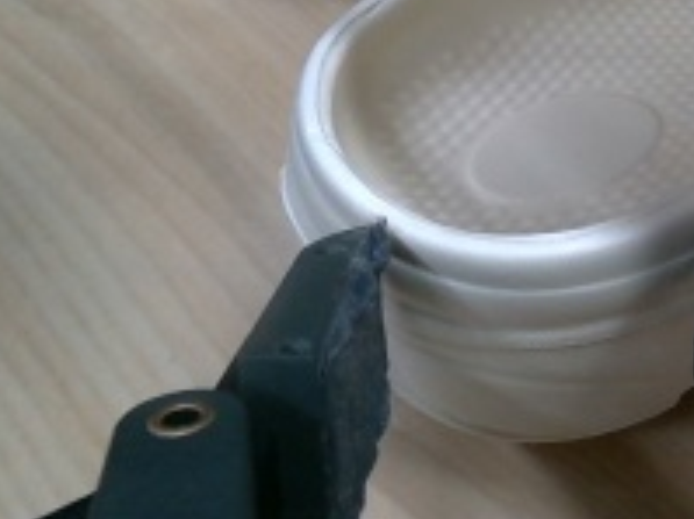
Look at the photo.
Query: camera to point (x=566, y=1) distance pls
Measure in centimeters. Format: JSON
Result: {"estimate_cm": 19}
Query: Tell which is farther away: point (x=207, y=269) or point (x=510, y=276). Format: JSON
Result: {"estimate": "point (x=207, y=269)"}
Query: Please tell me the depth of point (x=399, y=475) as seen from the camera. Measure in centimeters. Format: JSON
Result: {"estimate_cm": 15}
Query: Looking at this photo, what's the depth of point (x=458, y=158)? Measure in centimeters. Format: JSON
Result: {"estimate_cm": 17}
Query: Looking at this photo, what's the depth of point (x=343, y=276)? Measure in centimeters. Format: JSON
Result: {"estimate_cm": 9}
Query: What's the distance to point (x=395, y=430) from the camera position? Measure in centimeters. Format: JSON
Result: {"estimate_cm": 16}
